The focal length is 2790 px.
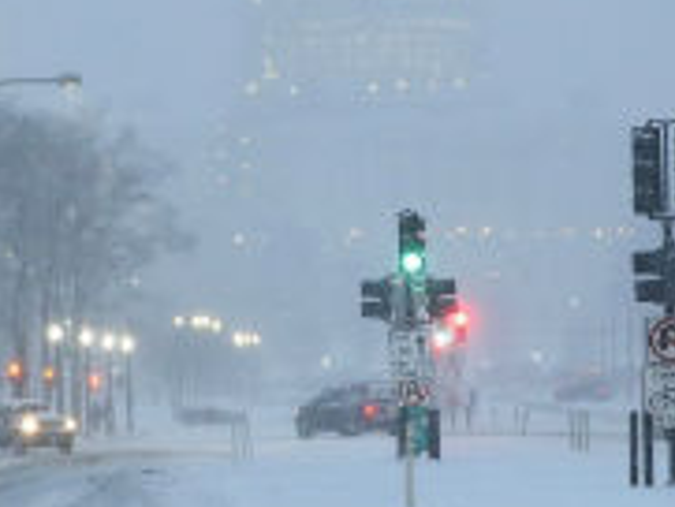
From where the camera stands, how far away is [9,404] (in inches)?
2957

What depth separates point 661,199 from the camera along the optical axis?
1286 inches

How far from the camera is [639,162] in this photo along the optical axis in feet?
107

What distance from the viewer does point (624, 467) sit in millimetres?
42870

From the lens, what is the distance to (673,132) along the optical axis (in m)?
33.7

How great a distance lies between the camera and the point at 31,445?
245 feet

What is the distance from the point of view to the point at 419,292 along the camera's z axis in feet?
123
